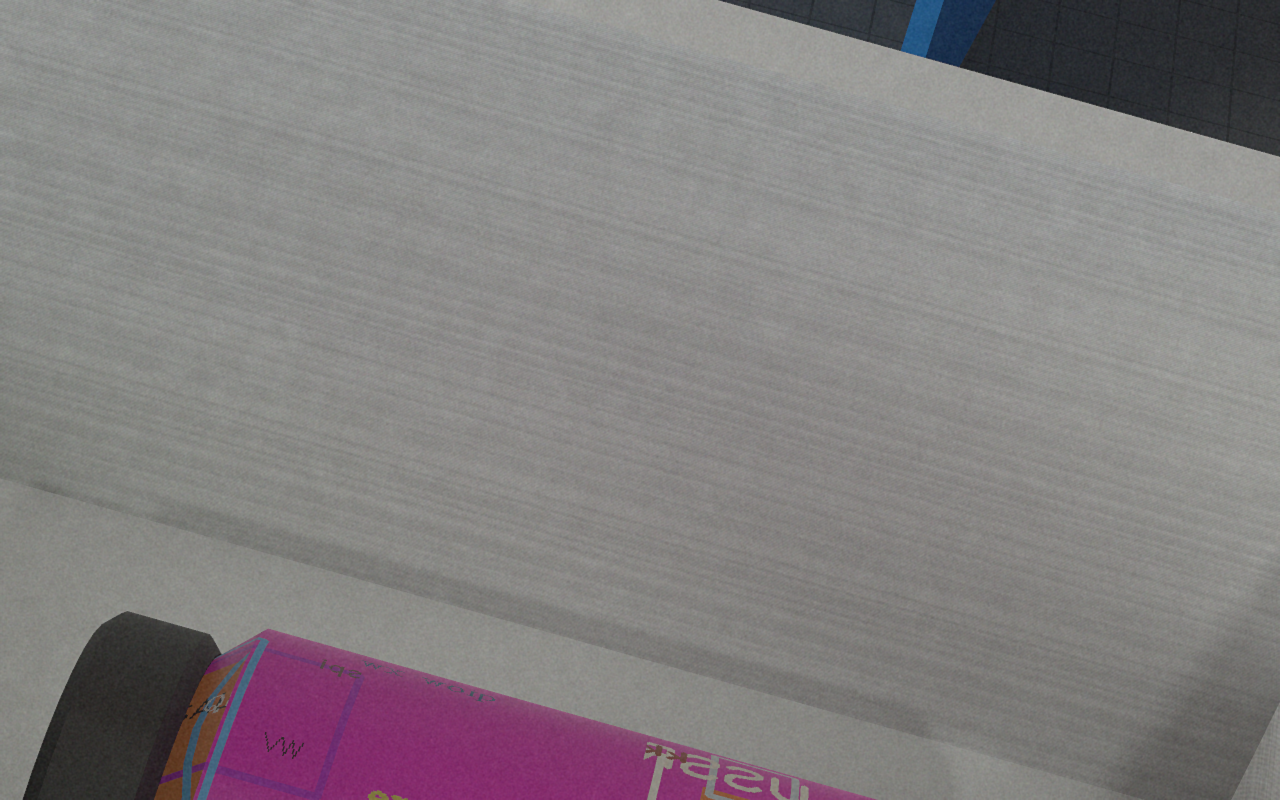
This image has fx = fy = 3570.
So is the spot at [235, 397] further from the camera than 20 centimeters, would you say? (yes/no)
=> Yes
Depth reading at the spot at [86, 255] (centimetres)?
=> The distance from the camera to the spot at [86, 255] is 50.5 centimeters.
camera to the spot at [640, 254] distance pls
Measure in centimetres.
=> Seen from the camera, the spot at [640, 254] lies at a depth of 48.4 centimeters.
depth of the spot at [589, 517]
Measure in centimetres.
=> The z-distance from the camera to the spot at [589, 517] is 52.2 centimeters.
What distance is there between the spot at [235, 397] and the spot at [597, 707] (centimetres)?
=> The direct distance between the spot at [235, 397] and the spot at [597, 707] works out to 7.1 centimeters.
Estimate how far from the lens the spot at [597, 707] is. Measure in centimetres.
=> Judging by eye, the spot at [597, 707] is 53.2 centimeters from the camera.
In this picture, how far from the camera is the spot at [991, 788] (centimetres)?
=> The scene depth at the spot at [991, 788] is 53.6 centimeters.
